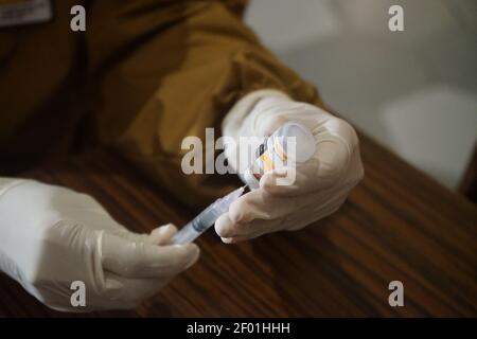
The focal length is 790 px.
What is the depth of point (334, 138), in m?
0.50
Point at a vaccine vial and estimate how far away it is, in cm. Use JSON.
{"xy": [280, 152], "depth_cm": 47.4}
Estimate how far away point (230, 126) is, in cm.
58.9
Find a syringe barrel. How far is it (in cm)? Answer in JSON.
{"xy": [206, 218], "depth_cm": 52.4}
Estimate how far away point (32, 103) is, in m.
0.65
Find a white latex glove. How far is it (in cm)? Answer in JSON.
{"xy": [310, 175], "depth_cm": 48.9}
